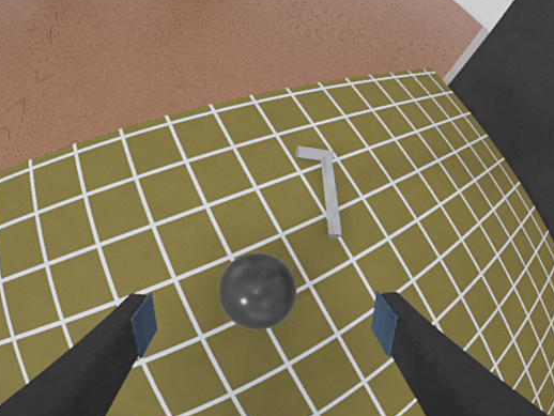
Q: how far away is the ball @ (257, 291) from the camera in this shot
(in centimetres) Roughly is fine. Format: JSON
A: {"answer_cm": 15}
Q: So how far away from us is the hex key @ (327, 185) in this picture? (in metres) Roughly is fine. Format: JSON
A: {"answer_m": 0.23}
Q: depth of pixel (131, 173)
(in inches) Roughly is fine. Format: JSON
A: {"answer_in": 8}
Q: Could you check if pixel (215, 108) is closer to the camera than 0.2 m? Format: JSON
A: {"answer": false}
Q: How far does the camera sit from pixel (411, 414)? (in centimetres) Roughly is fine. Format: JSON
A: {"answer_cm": 18}
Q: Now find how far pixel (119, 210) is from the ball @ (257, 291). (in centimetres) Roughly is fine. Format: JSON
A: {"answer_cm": 11}
